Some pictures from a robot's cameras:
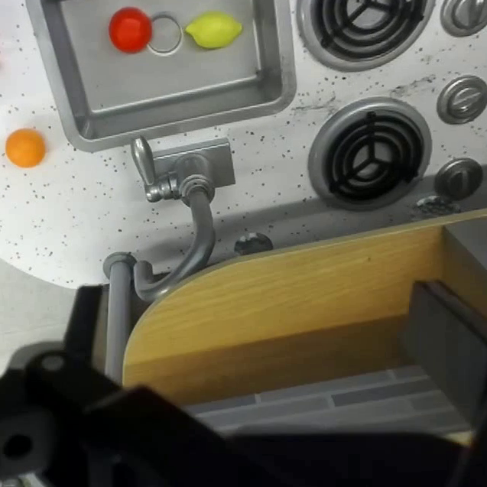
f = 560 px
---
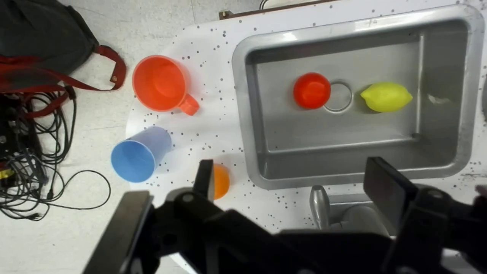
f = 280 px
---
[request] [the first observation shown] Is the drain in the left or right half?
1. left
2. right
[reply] 1
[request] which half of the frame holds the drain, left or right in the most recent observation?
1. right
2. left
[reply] 1
